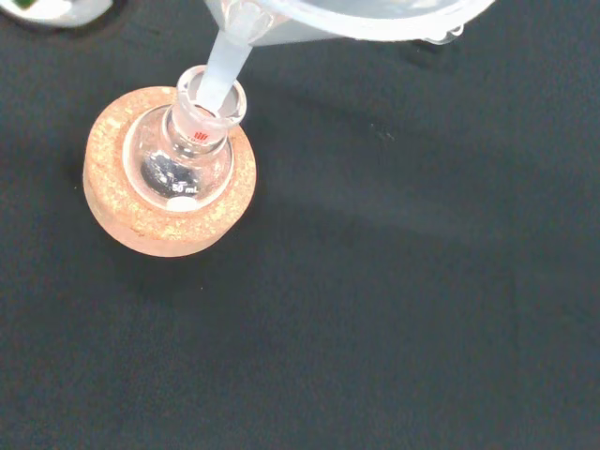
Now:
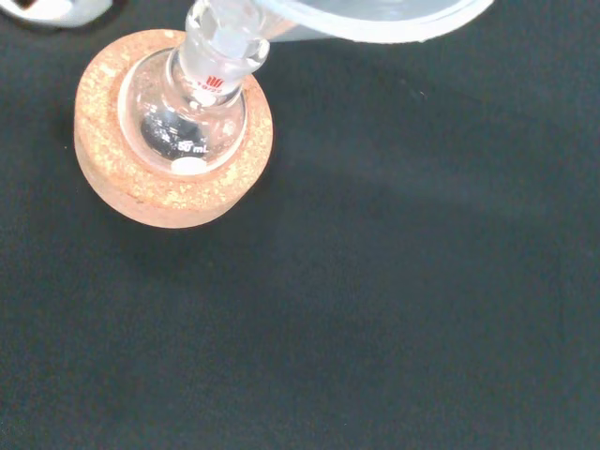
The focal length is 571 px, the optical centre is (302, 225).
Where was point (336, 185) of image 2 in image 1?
[312, 217]
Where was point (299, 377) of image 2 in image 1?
[280, 388]
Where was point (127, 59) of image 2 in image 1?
[131, 113]
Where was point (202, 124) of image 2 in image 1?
[194, 168]
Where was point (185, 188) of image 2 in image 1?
[180, 223]
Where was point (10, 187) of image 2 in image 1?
[27, 223]
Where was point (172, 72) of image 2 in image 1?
[167, 127]
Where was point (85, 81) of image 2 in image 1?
[95, 132]
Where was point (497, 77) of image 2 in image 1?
[457, 119]
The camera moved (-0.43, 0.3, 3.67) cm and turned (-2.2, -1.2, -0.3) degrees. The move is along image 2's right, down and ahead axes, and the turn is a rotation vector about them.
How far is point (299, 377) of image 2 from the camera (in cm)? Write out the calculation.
Same point in image 1: (280, 388)
Lens distortion: small
Without the rotation = (280, 388) rotated by (2.2, 1.2, 0.3) degrees = (291, 364)
Disparity in y = 364 − 377 = -13 px
Pixels from centre = 364 − 225 = 139 px
Depth = (focal length × move down − pixels from centre × move ahead) / disparity = (571 × 0.3 − 139 × 3.67) / (-13) = (171.3 − 510.13) / (-13) = -338.83 / (-13) = 26.1 cm
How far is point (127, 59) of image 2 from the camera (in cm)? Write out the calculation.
Same point in image 1: (131, 113)
Lens distortion: small
Without the rotation = (131, 113) rotated by (2.2, 1.2, 0.3) degrees = (143, 90)
Disparity in y = 90 − 59 = 31 px
Pixels from centre = 90 − 225 = -135 px
Depth = (focal length × move down − pixels from centre × move ahead) / disparity = (571 × 0.3 − (-135) × 3.67) / 31 = (171.3 − (-495.45)) / 31 = 666.75 / 31 = 21.5 cm
